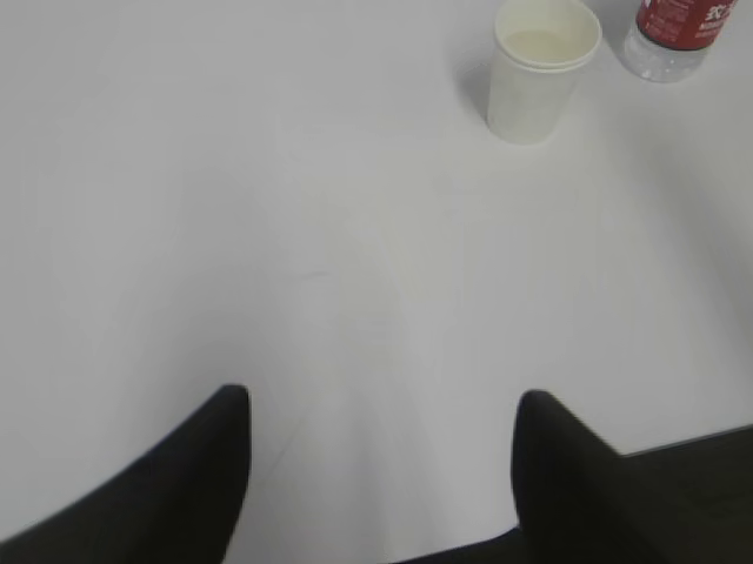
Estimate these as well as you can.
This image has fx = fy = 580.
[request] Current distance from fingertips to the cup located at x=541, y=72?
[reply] approx. 30.6cm
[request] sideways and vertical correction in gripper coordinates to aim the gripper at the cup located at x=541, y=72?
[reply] right 10.0cm and up 5.3cm
